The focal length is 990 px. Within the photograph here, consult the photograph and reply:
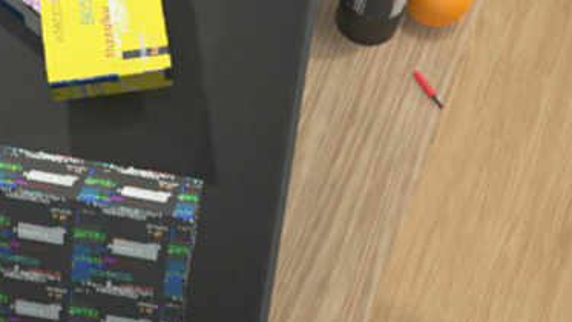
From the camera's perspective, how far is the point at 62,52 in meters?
0.81

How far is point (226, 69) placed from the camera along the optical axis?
89.8cm

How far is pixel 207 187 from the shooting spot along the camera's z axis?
0.84m

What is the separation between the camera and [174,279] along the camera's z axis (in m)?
0.65

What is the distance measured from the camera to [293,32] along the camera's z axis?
926mm

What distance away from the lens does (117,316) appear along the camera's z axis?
667mm
